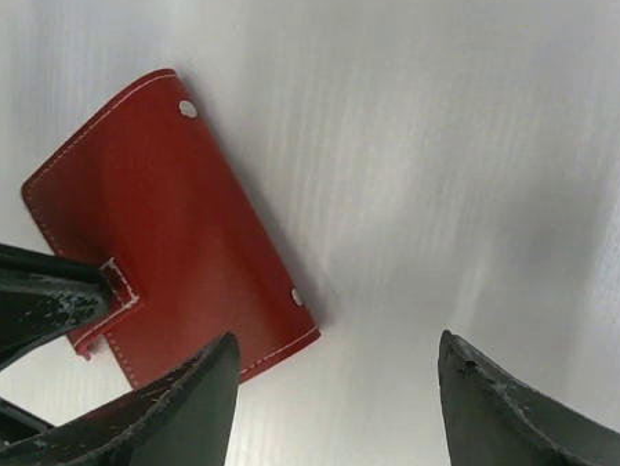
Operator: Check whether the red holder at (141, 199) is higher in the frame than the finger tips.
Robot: yes
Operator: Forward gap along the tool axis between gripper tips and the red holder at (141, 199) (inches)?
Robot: 2.2 inches
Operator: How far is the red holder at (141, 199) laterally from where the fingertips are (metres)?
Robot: 0.067 metres left
